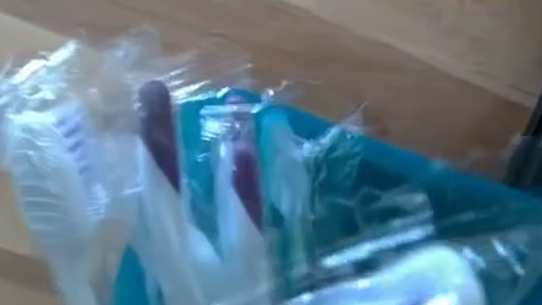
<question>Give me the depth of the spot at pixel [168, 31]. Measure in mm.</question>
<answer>189 millimetres</answer>
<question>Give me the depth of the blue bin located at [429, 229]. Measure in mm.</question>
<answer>123 millimetres</answer>
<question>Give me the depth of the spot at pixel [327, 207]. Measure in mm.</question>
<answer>120 millimetres</answer>
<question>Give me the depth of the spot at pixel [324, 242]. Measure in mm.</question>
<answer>118 millimetres</answer>
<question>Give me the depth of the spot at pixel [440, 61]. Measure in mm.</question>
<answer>188 millimetres</answer>
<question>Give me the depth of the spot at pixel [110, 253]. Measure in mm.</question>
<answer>114 millimetres</answer>
